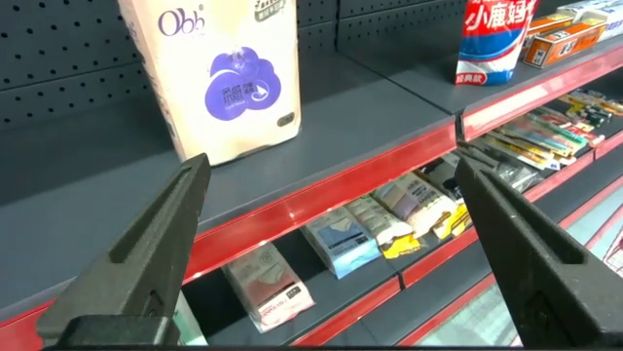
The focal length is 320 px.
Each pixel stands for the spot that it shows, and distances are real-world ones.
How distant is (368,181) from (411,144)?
0.08m

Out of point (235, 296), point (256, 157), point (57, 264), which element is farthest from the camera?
point (235, 296)

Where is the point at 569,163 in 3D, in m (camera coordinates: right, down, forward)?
(0.809, -0.048, 1.000)

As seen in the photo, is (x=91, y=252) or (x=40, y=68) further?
(x=40, y=68)

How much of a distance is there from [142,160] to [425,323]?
39.35 inches

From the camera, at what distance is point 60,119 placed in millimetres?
460

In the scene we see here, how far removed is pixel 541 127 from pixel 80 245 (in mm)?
1299

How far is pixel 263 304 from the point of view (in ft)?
2.12

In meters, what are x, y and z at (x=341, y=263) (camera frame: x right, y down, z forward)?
(0.068, 0.188, 0.715)

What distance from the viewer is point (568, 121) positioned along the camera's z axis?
1138mm

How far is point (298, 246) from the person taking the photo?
78.9 centimetres

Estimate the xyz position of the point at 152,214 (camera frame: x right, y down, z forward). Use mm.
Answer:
(-48, 11, 97)

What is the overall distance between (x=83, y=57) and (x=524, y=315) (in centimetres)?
55.9

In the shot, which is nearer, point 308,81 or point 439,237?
point 308,81

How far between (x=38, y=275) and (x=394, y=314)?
1007mm

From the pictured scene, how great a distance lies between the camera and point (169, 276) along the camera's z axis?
0.09 m

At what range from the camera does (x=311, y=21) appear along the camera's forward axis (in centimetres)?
60.1

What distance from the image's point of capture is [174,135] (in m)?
0.36

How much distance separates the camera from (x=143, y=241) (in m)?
0.09

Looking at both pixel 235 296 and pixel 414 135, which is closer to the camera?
pixel 414 135

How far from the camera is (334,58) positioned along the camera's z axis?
2.005 feet

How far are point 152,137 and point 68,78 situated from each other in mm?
158

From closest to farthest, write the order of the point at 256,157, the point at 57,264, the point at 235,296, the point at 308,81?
the point at 57,264 < the point at 256,157 < the point at 308,81 < the point at 235,296
